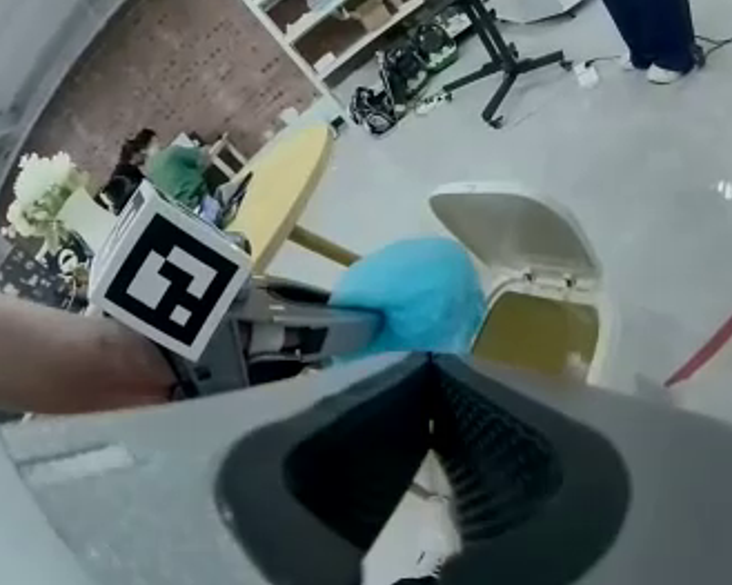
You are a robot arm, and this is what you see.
For the log: distance between pixel [483, 90] and the open bin seen at [552, 323]? [metres] Answer in JSON.
Answer: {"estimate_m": 1.79}
What's the straight distance from pixel [673, 34] over to the blue wad seen at [410, 296]? [metres] Answer in JSON.
Answer: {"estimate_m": 1.41}
what depth is the open bin seen at [552, 323] at
[metres] Answer in JSON.
Answer: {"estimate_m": 0.48}
Find the distance between the blue wad seen at [410, 296] and the camera. [metres] Answer in JSON.
Answer: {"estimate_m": 0.26}
